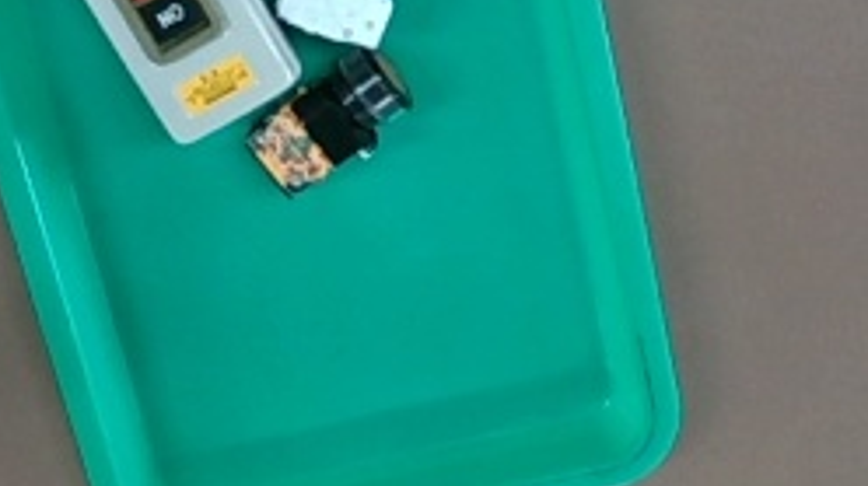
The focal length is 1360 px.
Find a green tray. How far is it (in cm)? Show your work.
Location: (414, 344)
Endpoints: (20, 241), (619, 97)
Size in the image = sqrt((619 - 20)^2 + (241 - 97)^2) = 616 px
True size: about 26.2 cm
Distance from the camera = focal length * true size / size in the image = 1360 * 26.2 / 616 = 57.8 cm
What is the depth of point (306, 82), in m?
0.575
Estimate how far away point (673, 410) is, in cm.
59.6
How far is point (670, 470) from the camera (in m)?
0.633
